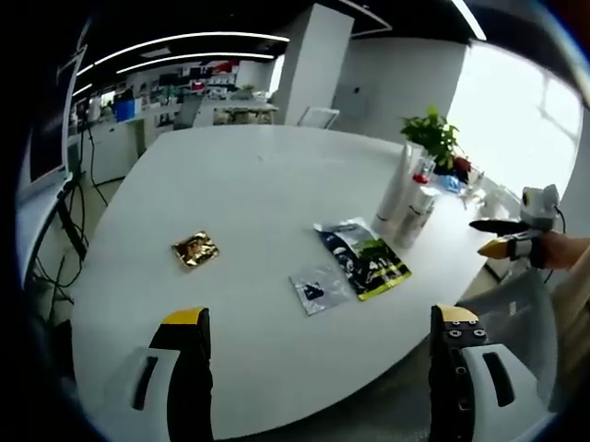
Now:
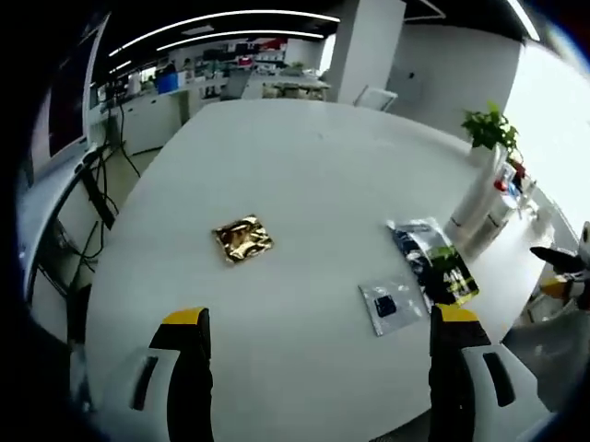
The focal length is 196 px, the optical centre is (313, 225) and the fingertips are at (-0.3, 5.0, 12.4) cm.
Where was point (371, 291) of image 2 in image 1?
[300, 280]
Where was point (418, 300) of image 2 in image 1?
[345, 285]
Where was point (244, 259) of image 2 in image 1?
[197, 265]
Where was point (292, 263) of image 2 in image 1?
[235, 265]
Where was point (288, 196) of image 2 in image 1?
[231, 213]
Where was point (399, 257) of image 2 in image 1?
[326, 252]
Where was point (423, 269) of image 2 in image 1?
[349, 260]
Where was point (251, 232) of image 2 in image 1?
[201, 244]
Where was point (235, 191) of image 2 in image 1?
[188, 213]
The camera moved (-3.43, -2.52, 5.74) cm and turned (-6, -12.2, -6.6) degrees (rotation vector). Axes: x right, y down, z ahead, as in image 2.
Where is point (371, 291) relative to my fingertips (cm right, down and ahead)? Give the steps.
Same point in image 1: (300, 280)
Lens distortion: too large to triangulate
Depth by eye ≈ 20.2 cm
Right of the camera ≈ 6.4 cm
Down from the camera ≈ 7.3 cm
From the fingertips = (right, down, depth) - fingertips = (6.4, 7.3, 20.2) - (-0.3, 5.0, 12.4) = (6.7, 2.3, 7.8) cm
Is that point where the fingertips would close? no
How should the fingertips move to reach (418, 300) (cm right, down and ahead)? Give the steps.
Same point in image 1: (345, 285)
Lens distortion: too large to triangulate
Depth by eye ≈ 19.8 cm
Right of the camera ≈ 12.6 cm
Down from the camera ≈ 9.0 cm
From the fingertips = (right, down, depth) - fingertips = (12.6, 9.0, 19.8) - (-0.3, 5.0, 12.4) = (12.9, 4.0, 7.4) cm
Is that point where the fingertips would close? no
